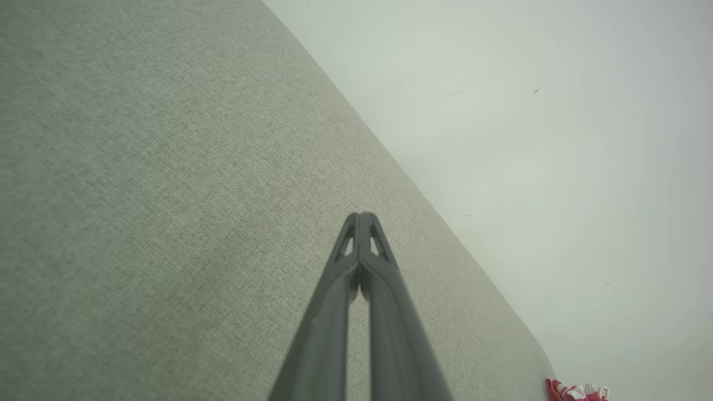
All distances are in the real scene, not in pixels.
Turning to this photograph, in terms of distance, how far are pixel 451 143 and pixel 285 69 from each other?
38.1 cm

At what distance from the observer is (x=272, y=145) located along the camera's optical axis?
0.686 ft

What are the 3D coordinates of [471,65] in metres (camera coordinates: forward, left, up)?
(0.473, -0.203, 0.225)

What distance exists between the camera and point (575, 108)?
0.47m

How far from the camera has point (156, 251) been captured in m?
0.12

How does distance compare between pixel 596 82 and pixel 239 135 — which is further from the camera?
pixel 596 82

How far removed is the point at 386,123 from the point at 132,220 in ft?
1.61

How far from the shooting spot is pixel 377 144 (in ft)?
1.24

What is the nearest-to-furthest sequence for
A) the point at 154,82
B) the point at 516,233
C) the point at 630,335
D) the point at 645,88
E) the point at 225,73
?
the point at 154,82 → the point at 225,73 → the point at 645,88 → the point at 516,233 → the point at 630,335

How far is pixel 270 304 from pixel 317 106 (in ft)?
0.69

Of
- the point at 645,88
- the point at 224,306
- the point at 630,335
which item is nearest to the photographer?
the point at 224,306

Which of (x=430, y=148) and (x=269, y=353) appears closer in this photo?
(x=269, y=353)

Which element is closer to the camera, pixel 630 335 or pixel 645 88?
pixel 645 88

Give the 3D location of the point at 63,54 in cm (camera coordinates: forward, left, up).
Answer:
(13.3, 15.5, 7.4)

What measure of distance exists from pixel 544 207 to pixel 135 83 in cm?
69.6

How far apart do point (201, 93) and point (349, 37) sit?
38.5 cm

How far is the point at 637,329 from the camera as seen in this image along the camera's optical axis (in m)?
0.71

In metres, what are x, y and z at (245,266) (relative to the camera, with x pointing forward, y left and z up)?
(0.151, 0.062, -0.041)

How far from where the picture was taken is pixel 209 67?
0.20m

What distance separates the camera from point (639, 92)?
1.426ft

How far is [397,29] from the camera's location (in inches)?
18.37

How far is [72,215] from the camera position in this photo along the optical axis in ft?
0.35

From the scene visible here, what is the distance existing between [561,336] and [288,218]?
38.03 inches
